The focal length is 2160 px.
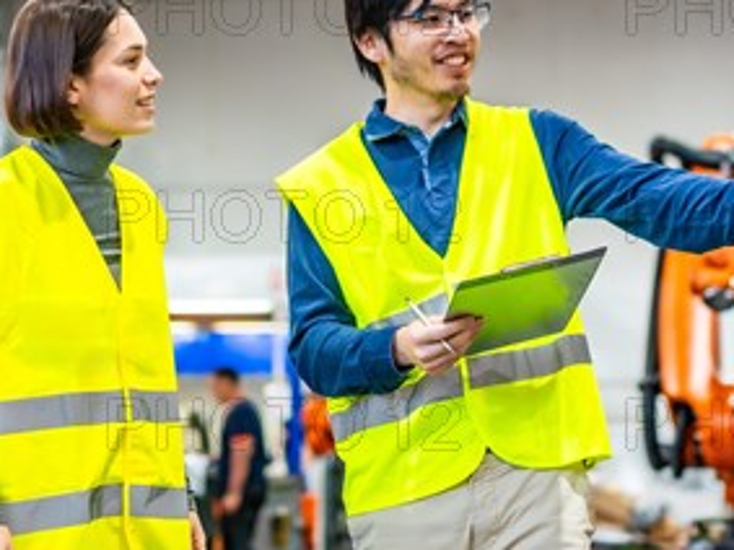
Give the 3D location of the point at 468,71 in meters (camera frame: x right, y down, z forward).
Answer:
(0.15, -0.30, 3.23)

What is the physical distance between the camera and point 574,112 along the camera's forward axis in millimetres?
21485

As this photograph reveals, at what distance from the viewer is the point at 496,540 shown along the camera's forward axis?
310 cm

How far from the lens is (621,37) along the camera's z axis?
21131 millimetres

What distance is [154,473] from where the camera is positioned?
323cm

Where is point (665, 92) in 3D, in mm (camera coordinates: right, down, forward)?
(2895, -1774, 21004)

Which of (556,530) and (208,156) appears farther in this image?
(208,156)

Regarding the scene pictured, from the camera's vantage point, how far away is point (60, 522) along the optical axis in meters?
3.09

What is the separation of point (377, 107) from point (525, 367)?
51cm

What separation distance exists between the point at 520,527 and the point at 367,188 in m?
0.57

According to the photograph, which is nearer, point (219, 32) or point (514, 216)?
point (514, 216)

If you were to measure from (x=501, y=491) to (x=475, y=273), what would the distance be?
32cm

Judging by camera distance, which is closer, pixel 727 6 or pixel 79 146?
pixel 79 146

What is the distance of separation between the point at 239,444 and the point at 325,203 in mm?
10586

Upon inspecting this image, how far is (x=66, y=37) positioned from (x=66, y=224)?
276mm

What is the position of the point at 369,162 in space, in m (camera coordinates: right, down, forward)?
(0.00, -0.17, 3.28)

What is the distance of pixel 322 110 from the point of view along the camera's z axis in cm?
2115

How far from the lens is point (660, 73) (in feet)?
69.1

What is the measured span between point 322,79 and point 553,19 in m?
2.33

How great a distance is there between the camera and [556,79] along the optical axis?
21127 mm

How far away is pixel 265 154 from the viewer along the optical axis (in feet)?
69.8
